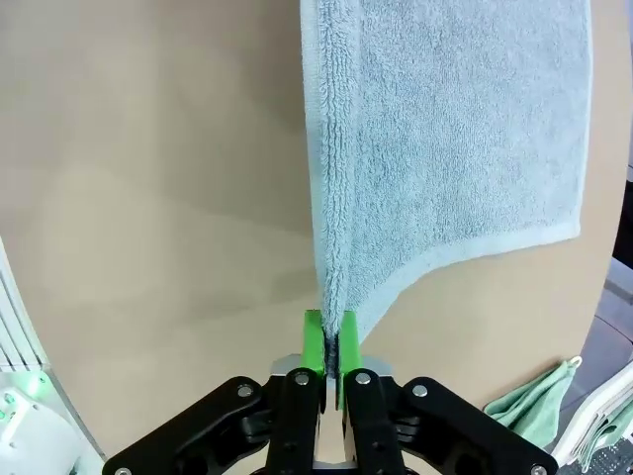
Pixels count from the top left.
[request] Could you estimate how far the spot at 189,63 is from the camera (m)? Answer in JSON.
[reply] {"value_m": 0.177}
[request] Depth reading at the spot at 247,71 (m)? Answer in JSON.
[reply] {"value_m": 0.187}
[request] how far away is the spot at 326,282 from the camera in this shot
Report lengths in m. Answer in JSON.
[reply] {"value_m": 0.133}
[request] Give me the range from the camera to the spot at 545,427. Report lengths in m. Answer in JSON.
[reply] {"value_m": 0.393}
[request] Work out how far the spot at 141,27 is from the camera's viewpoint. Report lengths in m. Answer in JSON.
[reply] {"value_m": 0.161}
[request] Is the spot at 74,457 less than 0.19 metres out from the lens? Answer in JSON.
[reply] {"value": false}
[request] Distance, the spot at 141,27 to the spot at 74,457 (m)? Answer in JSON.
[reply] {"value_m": 0.566}
